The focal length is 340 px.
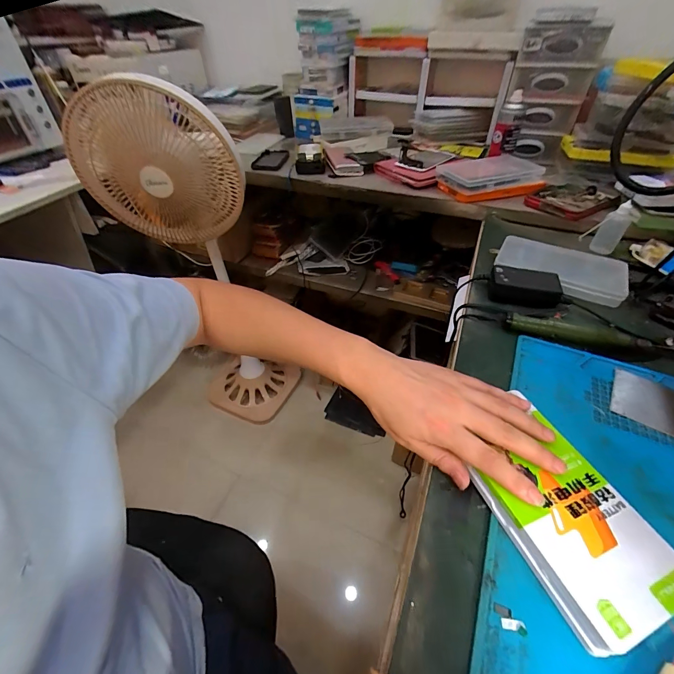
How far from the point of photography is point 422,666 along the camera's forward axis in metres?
0.213

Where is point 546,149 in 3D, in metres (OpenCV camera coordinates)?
(0.482, -0.433, 0.777)

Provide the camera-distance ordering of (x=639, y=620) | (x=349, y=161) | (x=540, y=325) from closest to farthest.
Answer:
(x=639, y=620) < (x=540, y=325) < (x=349, y=161)

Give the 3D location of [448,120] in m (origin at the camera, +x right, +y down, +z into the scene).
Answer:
(0.278, -0.543, 0.846)

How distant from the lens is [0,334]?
0.196 metres

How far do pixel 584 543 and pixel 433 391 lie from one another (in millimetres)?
148

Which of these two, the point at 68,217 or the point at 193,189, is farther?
the point at 68,217

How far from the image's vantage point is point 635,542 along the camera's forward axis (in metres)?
0.243

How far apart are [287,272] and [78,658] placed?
79.9cm

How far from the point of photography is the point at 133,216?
0.736 meters

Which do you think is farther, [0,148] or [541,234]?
[0,148]

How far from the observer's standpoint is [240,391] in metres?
1.226

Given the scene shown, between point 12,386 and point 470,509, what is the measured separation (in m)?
0.331

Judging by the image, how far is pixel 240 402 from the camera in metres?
1.215

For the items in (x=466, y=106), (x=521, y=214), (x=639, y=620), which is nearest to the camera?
(x=639, y=620)

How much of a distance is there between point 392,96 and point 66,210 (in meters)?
0.898

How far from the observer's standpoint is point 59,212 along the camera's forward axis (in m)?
0.862

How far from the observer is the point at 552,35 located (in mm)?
636

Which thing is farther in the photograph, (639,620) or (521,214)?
(521,214)

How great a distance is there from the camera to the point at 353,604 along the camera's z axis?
0.786 metres

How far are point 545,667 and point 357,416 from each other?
0.980 meters

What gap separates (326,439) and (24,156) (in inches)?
47.24

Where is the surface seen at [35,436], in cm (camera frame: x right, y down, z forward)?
(-18.5, 6.1, 20.7)
